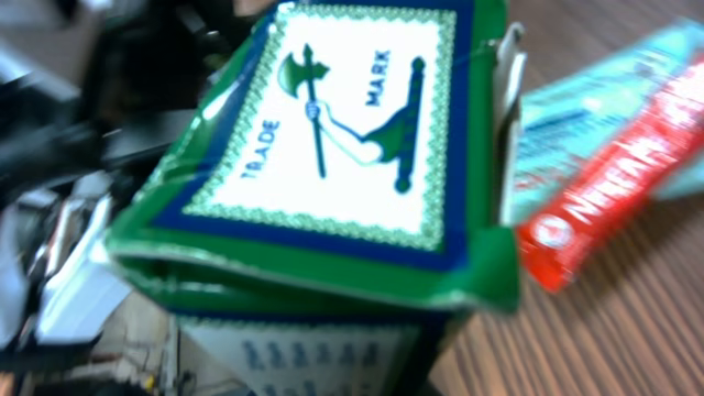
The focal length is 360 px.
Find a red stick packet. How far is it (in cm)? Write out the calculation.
Position in the image: (595, 205)
Edges: (601, 148), (647, 195)
Apparent size = √((647 - 601)² + (195 - 148)²) = 66 px
Actual size ≈ 2.7 cm
Distance = focal length × actual size / apparent size = 360 × 2.7 / 66 = 14.7 cm
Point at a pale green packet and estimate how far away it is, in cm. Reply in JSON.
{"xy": [578, 110], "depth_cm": 17.9}
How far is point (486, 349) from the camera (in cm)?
20.9
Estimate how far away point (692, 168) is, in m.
0.15
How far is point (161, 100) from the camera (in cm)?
16.6
